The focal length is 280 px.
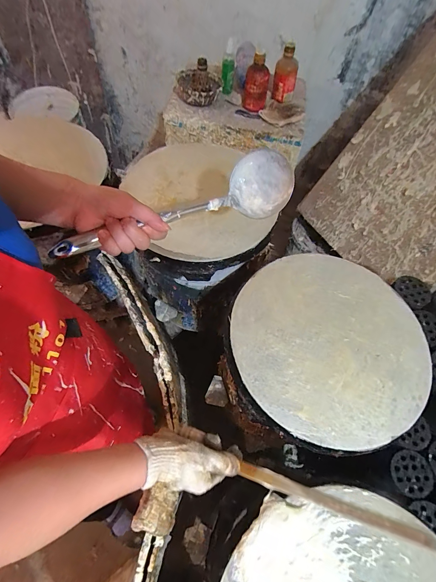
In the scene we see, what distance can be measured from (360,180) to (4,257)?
1191mm

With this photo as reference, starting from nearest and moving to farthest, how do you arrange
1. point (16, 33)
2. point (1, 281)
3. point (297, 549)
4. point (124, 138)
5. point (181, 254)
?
point (1, 281), point (297, 549), point (181, 254), point (16, 33), point (124, 138)

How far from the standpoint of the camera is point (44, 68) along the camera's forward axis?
1.436 meters

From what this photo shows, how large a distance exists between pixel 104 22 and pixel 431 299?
5.494 feet

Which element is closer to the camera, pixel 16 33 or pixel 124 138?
pixel 16 33

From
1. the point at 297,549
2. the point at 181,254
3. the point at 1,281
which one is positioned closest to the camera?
the point at 1,281

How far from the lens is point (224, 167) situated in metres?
0.759

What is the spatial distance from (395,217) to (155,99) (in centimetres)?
130.6

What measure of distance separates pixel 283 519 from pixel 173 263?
1.606ft

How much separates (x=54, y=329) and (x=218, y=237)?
0.397 metres

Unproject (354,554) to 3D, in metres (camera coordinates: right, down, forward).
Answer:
(0.193, 0.372, 0.376)

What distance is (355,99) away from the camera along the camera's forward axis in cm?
131.0

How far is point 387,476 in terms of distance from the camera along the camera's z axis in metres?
0.646

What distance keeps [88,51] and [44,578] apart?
219.8 cm

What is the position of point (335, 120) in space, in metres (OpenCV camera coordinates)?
(0.567, -0.816, 1.431)

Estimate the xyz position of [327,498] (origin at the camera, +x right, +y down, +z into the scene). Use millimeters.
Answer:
(162, 309, 400)

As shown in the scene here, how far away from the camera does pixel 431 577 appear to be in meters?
0.370

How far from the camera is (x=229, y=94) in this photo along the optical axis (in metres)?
0.939

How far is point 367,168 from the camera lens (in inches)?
42.76

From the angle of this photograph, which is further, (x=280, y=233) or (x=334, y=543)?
(x=280, y=233)

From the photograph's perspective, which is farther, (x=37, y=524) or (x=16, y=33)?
(x=16, y=33)

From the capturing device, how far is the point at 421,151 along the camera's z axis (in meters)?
0.998

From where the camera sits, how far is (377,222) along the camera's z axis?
1068 mm
